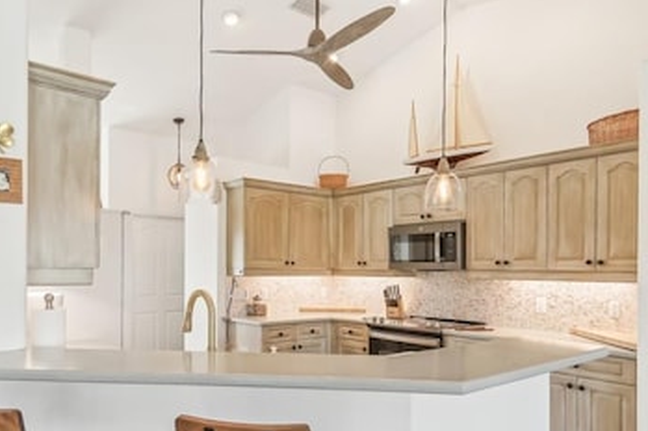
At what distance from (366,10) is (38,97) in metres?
3.33

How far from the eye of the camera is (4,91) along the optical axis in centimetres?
204

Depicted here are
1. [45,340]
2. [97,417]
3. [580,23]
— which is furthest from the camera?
[580,23]

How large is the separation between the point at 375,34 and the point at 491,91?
1274 millimetres

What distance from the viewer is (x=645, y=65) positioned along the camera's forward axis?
3299mm

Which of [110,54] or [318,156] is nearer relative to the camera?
[110,54]

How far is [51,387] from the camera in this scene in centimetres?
188

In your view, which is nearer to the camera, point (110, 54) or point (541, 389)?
point (541, 389)

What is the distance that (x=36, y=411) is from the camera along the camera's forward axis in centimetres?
187

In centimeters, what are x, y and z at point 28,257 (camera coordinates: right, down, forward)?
(-128, 18, 214)

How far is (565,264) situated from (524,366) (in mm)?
2369

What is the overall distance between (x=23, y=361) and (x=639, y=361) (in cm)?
329

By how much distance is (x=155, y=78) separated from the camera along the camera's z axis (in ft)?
16.5

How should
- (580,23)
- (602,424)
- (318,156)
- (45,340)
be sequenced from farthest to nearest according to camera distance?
(318,156)
(580,23)
(602,424)
(45,340)

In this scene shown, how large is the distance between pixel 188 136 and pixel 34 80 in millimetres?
4034

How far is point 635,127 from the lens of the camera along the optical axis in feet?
12.1

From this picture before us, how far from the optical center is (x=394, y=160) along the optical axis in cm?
563

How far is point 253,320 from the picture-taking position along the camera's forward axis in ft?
15.9

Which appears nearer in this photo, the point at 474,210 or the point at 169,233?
the point at 474,210

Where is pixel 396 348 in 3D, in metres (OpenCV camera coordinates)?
(0.61, 1.17, 4.43)

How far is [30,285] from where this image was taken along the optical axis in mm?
2191

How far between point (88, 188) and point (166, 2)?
2.38m

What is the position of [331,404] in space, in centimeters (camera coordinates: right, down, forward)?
(2, 68, 179)
